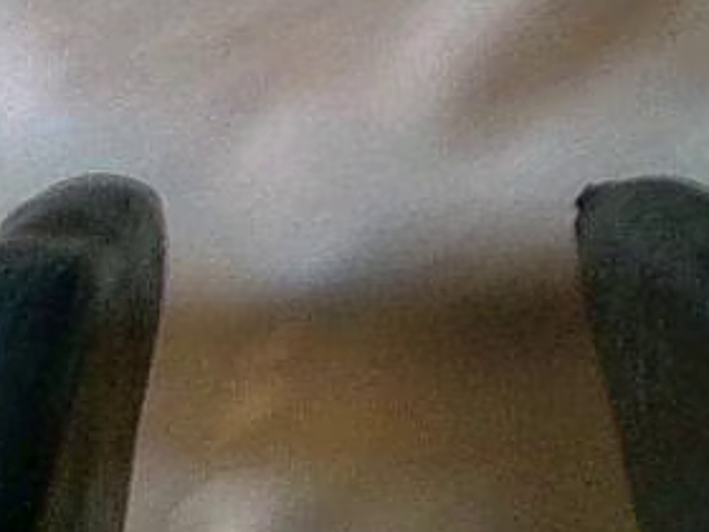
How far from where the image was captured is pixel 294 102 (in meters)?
0.129

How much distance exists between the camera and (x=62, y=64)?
0.454ft

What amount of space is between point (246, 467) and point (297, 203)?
0.031 m

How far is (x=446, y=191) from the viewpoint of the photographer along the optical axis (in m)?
0.122

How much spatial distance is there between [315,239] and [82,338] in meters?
0.055

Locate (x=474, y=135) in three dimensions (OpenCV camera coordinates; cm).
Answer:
(1.5, -1.6, 12.4)

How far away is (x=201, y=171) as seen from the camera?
0.128 meters

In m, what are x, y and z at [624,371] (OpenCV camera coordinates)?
(0.024, 0.009, 0.092)

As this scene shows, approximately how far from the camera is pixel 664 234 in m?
0.082

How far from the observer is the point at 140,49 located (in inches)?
5.41

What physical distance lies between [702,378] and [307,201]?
0.197ft

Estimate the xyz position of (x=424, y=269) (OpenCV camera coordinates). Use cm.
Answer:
(0.8, 0.0, 11.9)

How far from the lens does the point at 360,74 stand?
0.129 m

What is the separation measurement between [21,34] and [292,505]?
2.97 inches

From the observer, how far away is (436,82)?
0.127 m

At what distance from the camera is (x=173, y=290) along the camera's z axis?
12.4 cm

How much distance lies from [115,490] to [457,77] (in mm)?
69
